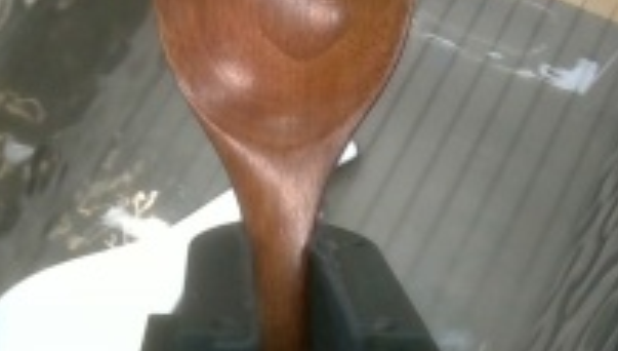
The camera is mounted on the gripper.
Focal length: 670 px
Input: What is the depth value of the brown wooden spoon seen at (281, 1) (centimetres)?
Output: 8.4 centimetres
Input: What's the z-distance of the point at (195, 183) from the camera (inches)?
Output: 8.8 inches
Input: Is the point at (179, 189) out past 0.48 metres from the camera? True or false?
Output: false
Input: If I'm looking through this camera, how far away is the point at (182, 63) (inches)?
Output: 3.2 inches
